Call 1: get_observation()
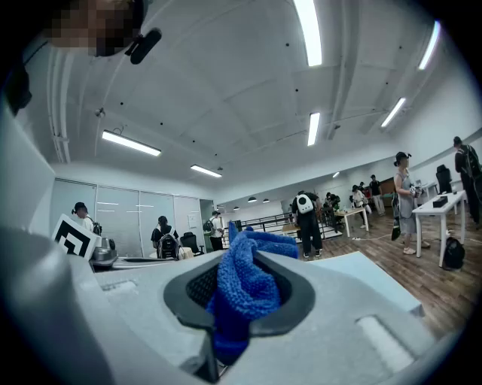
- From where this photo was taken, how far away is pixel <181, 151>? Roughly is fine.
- Close to 11 ft.
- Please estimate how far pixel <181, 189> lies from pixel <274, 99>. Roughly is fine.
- 13 ft or so.
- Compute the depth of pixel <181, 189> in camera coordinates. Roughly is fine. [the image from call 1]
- Maybe 12 ft.
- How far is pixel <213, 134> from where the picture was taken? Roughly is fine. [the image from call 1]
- About 10 ft from the camera.
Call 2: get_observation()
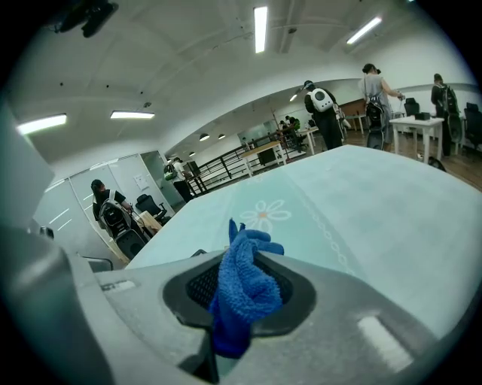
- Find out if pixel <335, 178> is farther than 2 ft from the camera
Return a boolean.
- False
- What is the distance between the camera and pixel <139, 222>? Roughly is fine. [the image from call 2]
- I'd say 5 ft.
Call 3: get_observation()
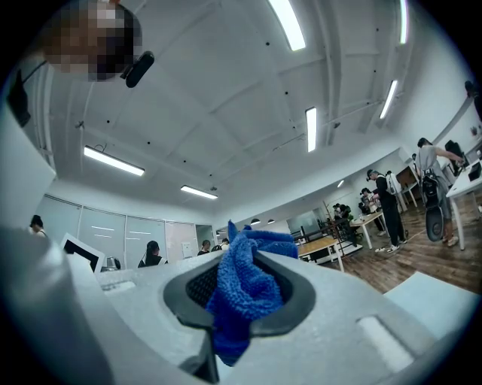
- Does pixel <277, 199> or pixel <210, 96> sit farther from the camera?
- Pixel <277, 199> is farther.
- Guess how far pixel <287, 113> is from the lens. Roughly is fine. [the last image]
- Its depth is about 7 ft.
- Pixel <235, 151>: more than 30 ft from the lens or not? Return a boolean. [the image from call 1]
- False
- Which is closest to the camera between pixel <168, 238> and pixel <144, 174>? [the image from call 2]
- Pixel <168, 238>, it seems.
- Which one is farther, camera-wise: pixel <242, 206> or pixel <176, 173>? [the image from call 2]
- Pixel <176, 173> is further away.
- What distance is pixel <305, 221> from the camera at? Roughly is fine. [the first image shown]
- Depth: 8 ft.
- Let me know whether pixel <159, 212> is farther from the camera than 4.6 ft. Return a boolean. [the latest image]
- True
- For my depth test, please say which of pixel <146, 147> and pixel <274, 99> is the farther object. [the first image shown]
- It's pixel <274, 99>.
